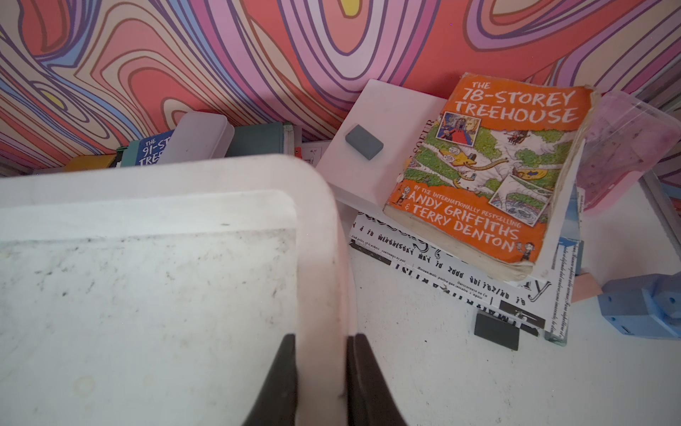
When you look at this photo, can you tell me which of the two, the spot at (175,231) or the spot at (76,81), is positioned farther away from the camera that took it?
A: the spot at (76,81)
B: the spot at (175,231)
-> A
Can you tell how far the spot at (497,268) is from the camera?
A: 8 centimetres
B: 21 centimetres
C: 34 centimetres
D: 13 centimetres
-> B
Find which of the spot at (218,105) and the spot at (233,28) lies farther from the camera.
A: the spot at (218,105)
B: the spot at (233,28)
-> A
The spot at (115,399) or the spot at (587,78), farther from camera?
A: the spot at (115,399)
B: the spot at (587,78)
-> B
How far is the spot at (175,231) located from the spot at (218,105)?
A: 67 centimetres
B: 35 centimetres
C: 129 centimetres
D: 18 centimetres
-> B
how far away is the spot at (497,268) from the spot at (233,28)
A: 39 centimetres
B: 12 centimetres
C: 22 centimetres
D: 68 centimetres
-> A
